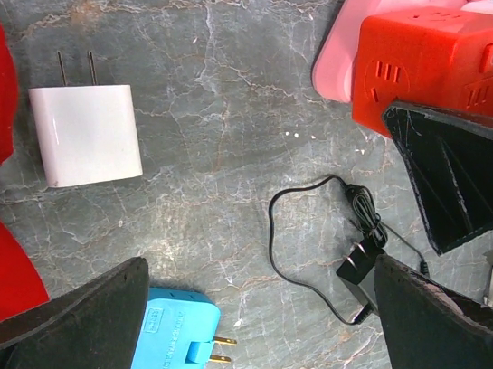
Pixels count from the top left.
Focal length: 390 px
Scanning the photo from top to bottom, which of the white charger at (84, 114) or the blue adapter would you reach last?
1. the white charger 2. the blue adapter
2. the blue adapter

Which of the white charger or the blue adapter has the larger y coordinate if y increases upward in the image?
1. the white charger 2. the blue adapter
1. the white charger

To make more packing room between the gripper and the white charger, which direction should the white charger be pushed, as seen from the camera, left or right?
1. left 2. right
1. left

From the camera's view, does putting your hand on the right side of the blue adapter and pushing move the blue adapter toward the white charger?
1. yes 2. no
1. yes

